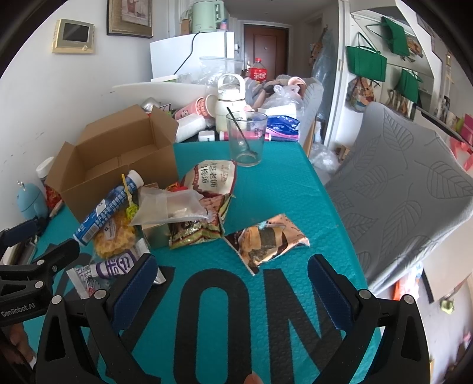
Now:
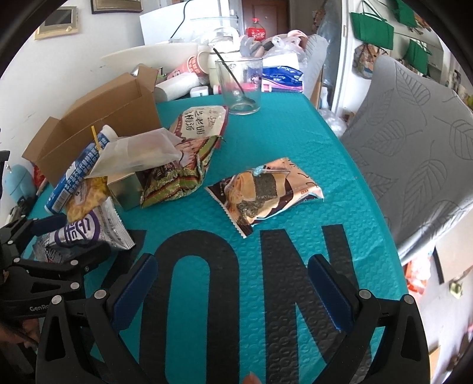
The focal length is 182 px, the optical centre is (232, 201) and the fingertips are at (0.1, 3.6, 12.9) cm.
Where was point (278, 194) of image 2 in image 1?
[276, 244]
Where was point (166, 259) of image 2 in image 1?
[193, 290]
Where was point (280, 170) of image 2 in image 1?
[278, 224]
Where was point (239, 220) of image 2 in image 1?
[249, 262]
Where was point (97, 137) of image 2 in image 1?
[126, 182]
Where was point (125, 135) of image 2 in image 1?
[149, 182]
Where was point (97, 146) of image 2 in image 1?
[126, 189]
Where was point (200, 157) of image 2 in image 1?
[220, 215]
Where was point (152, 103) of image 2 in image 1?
[172, 154]
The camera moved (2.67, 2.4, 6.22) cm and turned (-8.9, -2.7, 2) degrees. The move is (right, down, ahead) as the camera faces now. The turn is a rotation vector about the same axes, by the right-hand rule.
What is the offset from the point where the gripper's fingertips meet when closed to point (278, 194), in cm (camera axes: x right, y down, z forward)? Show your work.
In image 1: (276, 244)
Lens distortion: too large to triangulate
Estimated depth ≈ 16.1 cm
Right of the camera = (x − centre x) × depth ÷ focal length = (278 − 232) × 16.1 ÷ 182 = 4.1 cm
Down from the camera = (y − centre y) × depth ÷ focal length = (194 − 201) × 16.1 ÷ 182 = -0.6 cm
From the fingertips = (right, down, depth) − fingertips = (4.1, -0.6, 16.1) − (0.1, 3.6, 12.9) = (4.0, -4.2, 3.2) cm
Between the fingers? no
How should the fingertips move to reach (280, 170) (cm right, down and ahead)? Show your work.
In image 1: (278, 224)
Lens distortion: too large to triangulate
Estimated depth ≈ 18.2 cm
Right of the camera ≈ 4.9 cm
Down from the camera ≈ -3.3 cm
From the fingertips = (right, down, depth) − fingertips = (4.9, -3.3, 18.2) − (0.1, 3.6, 12.9) = (4.8, -6.9, 5.3) cm
Between the fingers? no
